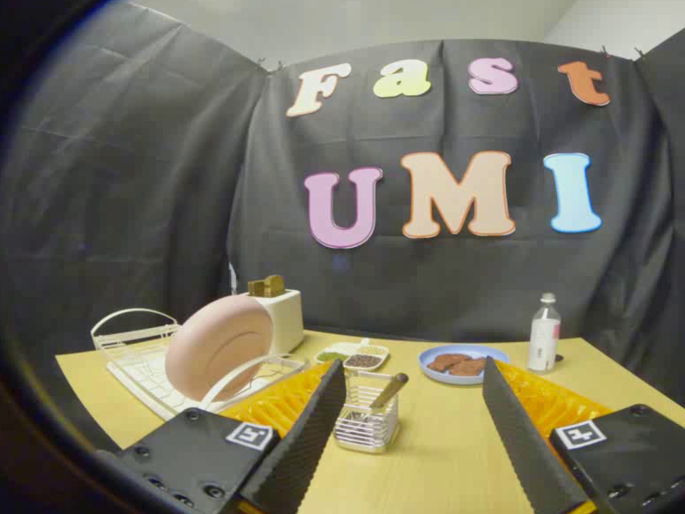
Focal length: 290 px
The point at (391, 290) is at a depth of 93.8 centimeters.
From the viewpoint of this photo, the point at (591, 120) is 60.0 centimeters away.
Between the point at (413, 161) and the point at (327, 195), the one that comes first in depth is the point at (413, 161).
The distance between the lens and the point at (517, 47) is 71.0 centimeters.
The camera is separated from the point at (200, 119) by 94.0 centimeters.
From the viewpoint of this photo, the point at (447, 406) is 38.8 centimeters away.
